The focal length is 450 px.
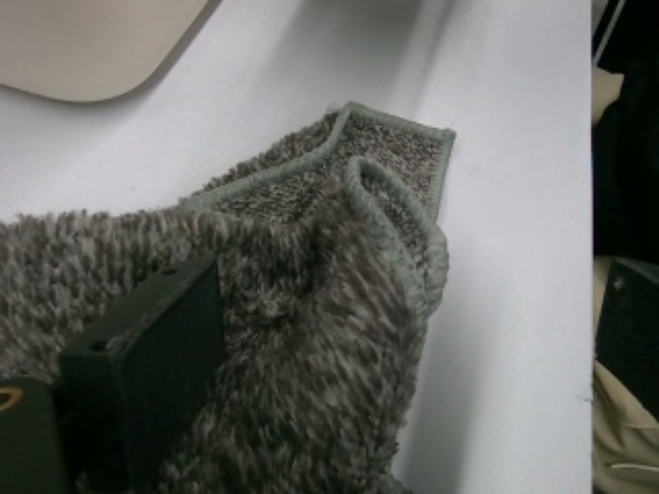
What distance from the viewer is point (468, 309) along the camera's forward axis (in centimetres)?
16.3

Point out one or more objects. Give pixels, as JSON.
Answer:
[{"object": "cloth", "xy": [326, 268]}]

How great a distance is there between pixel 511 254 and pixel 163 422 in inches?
5.62

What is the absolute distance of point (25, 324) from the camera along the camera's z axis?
10.7 centimetres

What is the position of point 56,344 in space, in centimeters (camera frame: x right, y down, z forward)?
(-6.1, 2.2, 10.7)

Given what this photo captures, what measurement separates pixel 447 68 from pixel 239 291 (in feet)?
0.51

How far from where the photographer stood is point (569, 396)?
0.15 meters

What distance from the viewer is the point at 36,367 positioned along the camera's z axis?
0.11 meters

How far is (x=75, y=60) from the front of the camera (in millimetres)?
193

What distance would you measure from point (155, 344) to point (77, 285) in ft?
0.17

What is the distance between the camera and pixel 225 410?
0.370ft

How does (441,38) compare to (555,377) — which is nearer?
(555,377)

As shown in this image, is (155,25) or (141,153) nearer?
(141,153)

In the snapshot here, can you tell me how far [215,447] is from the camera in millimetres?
99

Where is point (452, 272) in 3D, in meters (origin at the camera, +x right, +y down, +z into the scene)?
(0.047, 0.010, 0.168)

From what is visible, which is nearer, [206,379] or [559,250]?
[206,379]

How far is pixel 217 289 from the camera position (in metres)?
0.09

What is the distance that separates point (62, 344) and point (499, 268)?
0.14 meters
